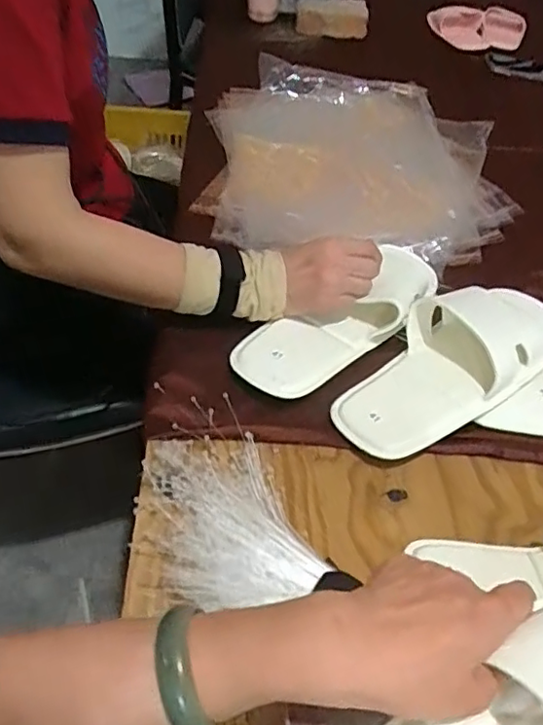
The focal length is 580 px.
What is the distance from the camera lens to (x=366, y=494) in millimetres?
503

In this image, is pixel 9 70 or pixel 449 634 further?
pixel 9 70

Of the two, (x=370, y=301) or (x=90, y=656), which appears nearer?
(x=90, y=656)

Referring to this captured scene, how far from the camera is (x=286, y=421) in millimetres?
532

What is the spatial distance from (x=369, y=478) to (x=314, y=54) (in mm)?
1137

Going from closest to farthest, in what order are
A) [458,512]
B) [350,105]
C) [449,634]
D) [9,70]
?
[449,634] < [458,512] < [9,70] < [350,105]

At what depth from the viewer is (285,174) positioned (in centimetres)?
80.6

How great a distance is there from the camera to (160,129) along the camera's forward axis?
142.1cm

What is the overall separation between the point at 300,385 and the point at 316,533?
5.17 inches

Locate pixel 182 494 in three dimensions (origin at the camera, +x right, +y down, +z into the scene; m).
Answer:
(-0.069, 0.101, 0.455)

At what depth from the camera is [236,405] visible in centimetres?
52.8

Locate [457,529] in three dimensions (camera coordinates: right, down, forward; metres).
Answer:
(0.151, 0.135, 0.491)

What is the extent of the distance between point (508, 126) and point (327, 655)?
3.809ft

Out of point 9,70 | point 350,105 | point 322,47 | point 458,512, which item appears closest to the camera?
point 458,512

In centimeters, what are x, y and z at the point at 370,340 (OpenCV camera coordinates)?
(10.1, -2.4, 60.4)

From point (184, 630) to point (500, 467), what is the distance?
32.2 centimetres

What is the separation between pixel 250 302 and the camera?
1.898 ft

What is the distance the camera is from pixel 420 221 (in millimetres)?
749

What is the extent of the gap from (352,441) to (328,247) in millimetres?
190

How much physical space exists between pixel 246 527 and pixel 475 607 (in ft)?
0.58

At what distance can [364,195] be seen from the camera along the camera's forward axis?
78.3 centimetres

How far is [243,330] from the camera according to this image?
593 mm
